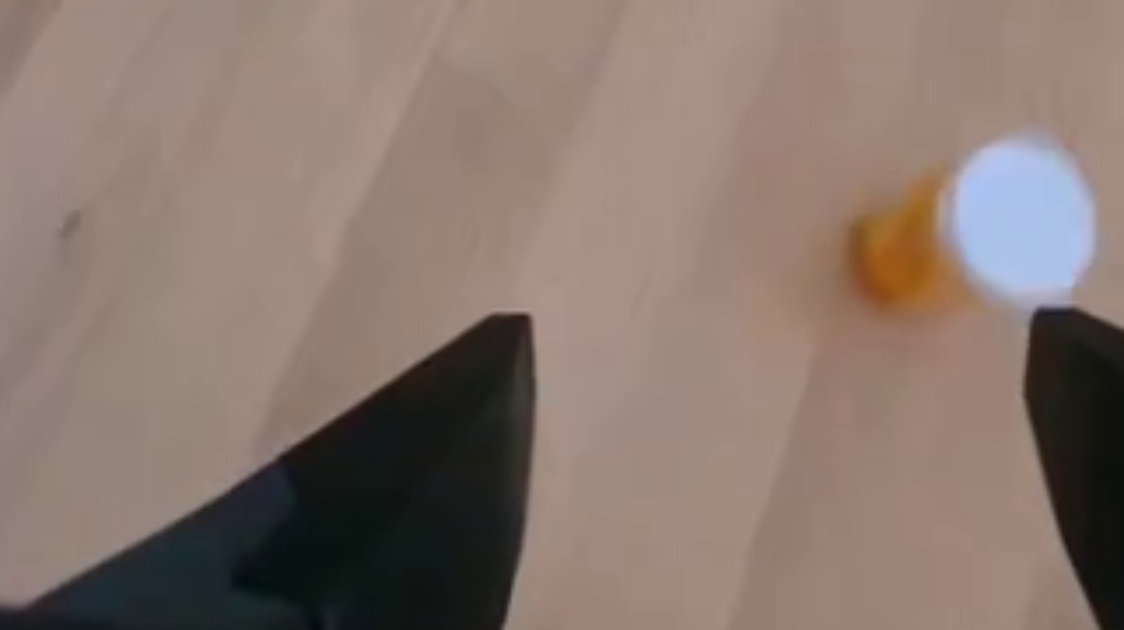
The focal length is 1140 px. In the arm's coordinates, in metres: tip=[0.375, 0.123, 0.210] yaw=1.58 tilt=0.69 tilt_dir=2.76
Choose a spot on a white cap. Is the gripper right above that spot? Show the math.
White cap: at (1017, 194)
Going straight down, the gripper lands at: (475, 455)
Error right in the picture: about 0.134 m
Error up in the picture: about 0.068 m
Picture right, in the arm's axes = (cos(yaw), sin(yaw)) = (cos(1.58), sin(1.58)) = (-0.009, 1.000)
Picture up, in the arm's axes = (-sin(yaw), cos(yaw)) = (-1.000, -0.009)
Move = error right * picture right + error up * picture up = 0.134 * (-0.009, 1.000) + 0.068 * (-1.000, -0.009) = (-0.069, 0.133) m
Target = tip + move = (0.375, 0.123) + (-0.069, 0.133) = (0.306, 0.256) m
Length of the move = sqrt((-0.069)^2 + 0.133^2) = 0.150 m
Lined up (within 0.02 m)? 0.150 >= 0.02, so no
